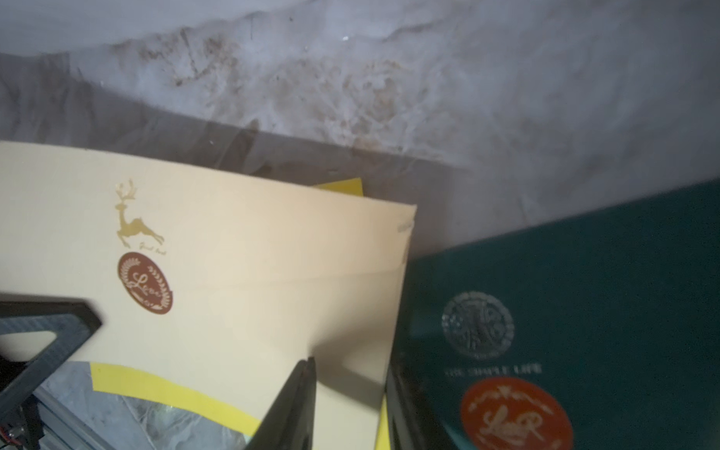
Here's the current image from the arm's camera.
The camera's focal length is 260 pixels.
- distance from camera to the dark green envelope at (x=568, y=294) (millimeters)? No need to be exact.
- 75 mm.
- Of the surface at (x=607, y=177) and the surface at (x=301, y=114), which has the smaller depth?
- The surface at (x=607, y=177).
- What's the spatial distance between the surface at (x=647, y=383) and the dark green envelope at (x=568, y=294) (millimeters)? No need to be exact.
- 28 mm.
